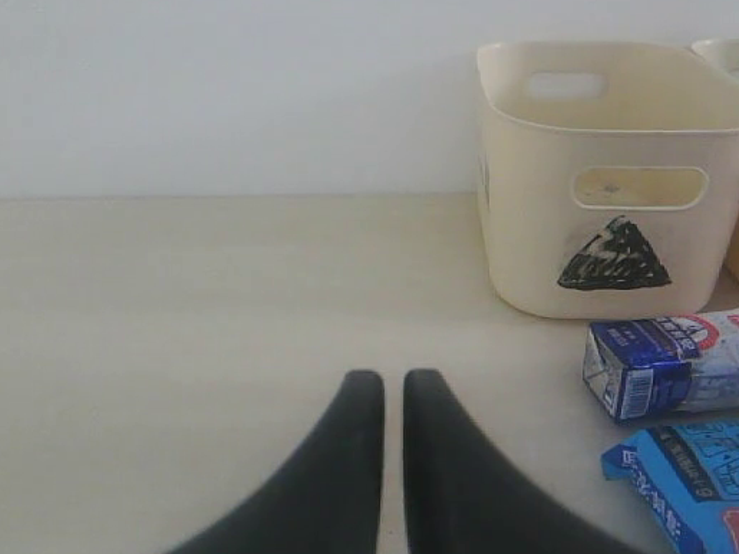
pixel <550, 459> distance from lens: 35 centimeters
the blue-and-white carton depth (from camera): 36 centimeters
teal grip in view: 0
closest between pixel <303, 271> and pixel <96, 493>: pixel <96, 493>
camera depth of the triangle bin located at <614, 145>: 39 centimeters
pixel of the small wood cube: not in frame
